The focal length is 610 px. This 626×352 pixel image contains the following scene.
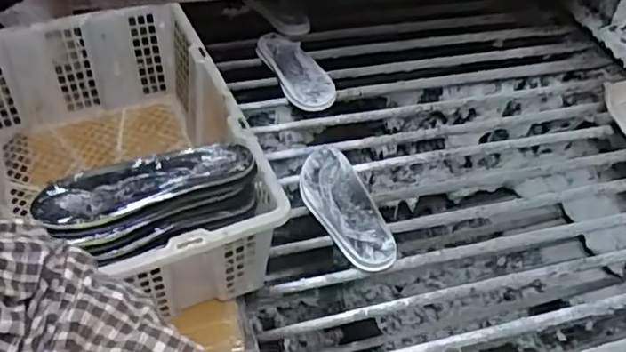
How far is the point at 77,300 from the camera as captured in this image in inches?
15.70

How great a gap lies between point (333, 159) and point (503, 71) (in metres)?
0.532

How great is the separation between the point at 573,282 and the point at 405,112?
52.4 centimetres

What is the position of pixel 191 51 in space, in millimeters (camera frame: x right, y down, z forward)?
(-173, -178, 866)

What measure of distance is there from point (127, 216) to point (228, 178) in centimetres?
11.2

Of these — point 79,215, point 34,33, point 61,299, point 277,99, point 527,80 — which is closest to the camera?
point 61,299

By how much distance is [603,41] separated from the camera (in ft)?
4.283

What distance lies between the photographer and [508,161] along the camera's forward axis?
56.06 inches

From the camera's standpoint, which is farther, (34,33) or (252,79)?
(252,79)

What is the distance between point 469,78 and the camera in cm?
127.2

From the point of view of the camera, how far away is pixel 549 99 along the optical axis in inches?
50.53

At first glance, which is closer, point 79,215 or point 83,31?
point 79,215

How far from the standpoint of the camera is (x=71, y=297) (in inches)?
15.73

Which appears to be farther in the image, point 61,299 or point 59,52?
point 59,52

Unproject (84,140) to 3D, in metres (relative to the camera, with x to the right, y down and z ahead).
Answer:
(-0.365, -0.058, 0.973)

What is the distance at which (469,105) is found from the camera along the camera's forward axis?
4.112ft

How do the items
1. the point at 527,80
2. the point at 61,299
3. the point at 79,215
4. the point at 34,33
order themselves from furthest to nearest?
the point at 527,80, the point at 34,33, the point at 79,215, the point at 61,299

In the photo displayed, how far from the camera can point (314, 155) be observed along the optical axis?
1.002 m

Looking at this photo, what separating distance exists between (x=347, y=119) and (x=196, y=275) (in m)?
0.511

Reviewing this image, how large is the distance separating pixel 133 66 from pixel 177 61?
0.070 metres

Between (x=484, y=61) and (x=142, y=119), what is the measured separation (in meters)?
0.737

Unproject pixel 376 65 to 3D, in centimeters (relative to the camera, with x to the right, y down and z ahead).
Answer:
(13.0, -22.7, 124.6)

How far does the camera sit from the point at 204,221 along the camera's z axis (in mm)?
679
